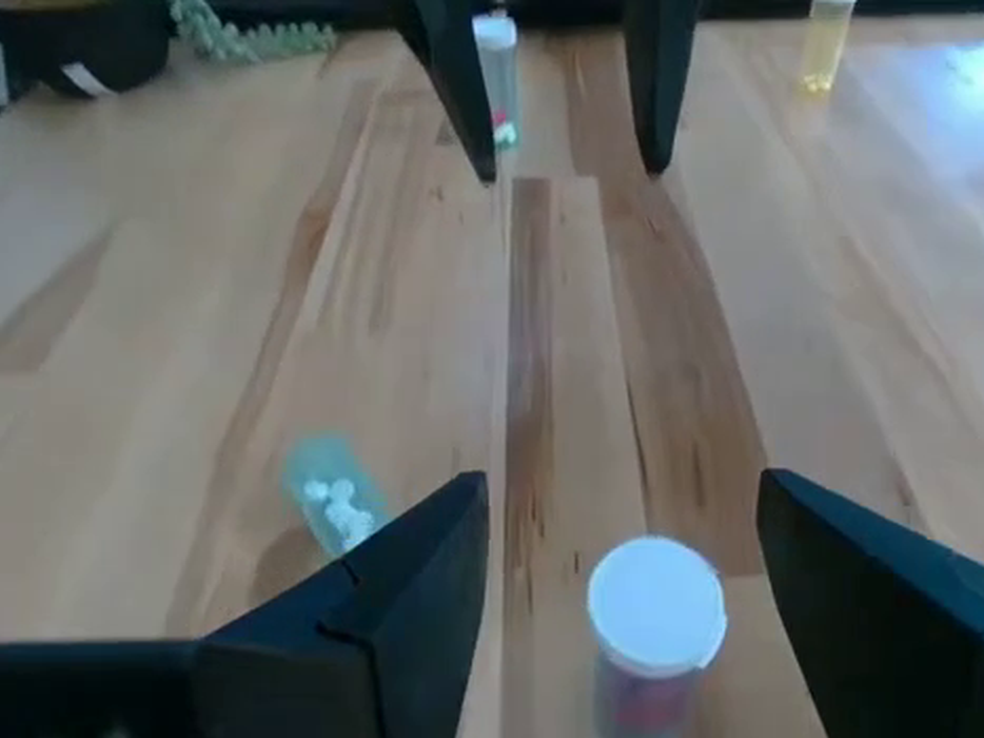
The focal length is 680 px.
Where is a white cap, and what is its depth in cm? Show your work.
Position in the image: (656, 597)
Endpoints: (636, 541), (677, 674)
Size in the image = sqrt((677 - 636)**2 + (674 - 541)**2) = 139 px
Physical size ~ 2.6 cm
Distance from the camera = focal length * physical size / size in the image = 680 * 2.6 / 139 = 12.7 cm
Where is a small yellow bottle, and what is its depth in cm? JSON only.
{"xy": [816, 64], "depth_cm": 41.7}
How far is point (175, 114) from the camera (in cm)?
40.8
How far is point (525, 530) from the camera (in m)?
0.209
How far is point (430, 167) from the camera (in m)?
0.364
